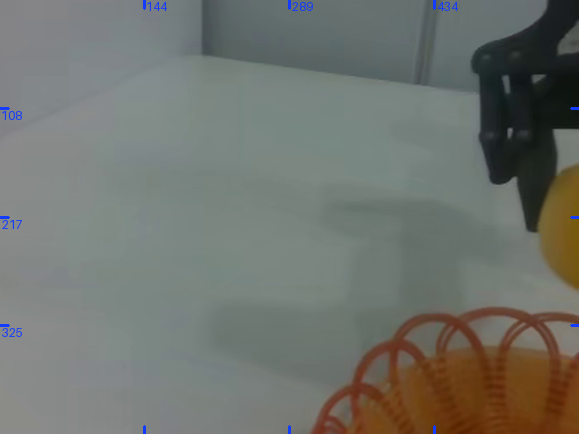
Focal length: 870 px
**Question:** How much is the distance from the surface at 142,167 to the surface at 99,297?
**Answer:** 19 cm

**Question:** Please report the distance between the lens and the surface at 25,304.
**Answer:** 43 cm

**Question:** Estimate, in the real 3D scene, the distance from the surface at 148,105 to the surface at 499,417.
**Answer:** 49 cm

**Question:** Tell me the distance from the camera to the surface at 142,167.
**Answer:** 61 cm

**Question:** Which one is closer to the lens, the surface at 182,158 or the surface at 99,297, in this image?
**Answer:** the surface at 99,297

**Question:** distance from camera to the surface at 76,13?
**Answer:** 70 cm

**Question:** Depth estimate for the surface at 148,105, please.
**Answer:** 75 cm

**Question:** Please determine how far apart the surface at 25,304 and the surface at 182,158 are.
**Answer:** 22 cm

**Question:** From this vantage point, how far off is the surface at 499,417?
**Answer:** 34 cm

